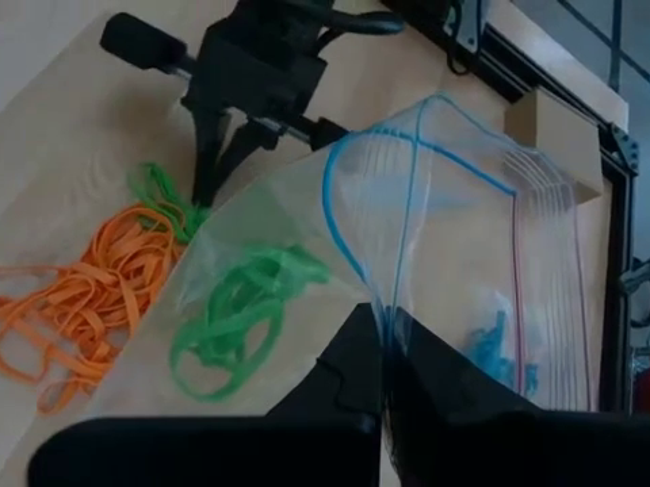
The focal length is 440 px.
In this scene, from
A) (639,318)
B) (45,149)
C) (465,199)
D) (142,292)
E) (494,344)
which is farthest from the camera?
(639,318)

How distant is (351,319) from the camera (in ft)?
0.300

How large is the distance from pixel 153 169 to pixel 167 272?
3.40 inches

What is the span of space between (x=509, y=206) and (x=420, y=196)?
0.131 m

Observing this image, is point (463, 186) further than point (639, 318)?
No

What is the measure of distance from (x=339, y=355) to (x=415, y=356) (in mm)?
13

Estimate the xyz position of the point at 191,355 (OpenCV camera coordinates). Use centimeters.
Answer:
(-9.1, 7.7, 30.1)

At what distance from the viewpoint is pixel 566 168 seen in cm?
48.5

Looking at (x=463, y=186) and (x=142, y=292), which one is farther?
(x=463, y=186)

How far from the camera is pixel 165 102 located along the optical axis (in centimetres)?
35.9

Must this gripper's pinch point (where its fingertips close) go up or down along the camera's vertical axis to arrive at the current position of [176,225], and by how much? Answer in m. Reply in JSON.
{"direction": "up", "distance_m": 0.032}

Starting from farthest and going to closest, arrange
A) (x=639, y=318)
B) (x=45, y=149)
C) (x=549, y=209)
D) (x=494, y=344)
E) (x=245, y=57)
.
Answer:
(x=639, y=318) > (x=549, y=209) > (x=494, y=344) > (x=45, y=149) > (x=245, y=57)

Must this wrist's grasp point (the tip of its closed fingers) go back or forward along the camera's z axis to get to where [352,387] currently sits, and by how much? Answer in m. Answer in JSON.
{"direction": "back", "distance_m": 0.045}

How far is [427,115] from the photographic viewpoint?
0.488 meters

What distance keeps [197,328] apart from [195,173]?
115 mm

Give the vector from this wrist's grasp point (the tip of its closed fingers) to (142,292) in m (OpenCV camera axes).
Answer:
(-0.129, 0.013, 0.173)

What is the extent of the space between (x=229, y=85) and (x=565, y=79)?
55.9 centimetres

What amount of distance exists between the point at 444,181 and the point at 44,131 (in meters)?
0.364

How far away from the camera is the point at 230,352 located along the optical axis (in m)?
0.313

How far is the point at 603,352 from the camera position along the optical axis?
0.494 meters

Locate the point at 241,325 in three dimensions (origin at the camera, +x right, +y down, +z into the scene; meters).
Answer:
(-0.060, 0.060, 0.320)

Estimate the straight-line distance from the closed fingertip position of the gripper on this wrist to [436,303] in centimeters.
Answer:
32.2

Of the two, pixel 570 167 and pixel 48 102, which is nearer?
pixel 48 102

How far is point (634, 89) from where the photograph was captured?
100.02 inches

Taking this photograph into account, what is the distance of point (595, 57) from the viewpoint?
8.075ft

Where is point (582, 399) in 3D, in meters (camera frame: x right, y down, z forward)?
(0.276, 0.167, 0.459)

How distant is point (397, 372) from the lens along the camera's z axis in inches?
3.07
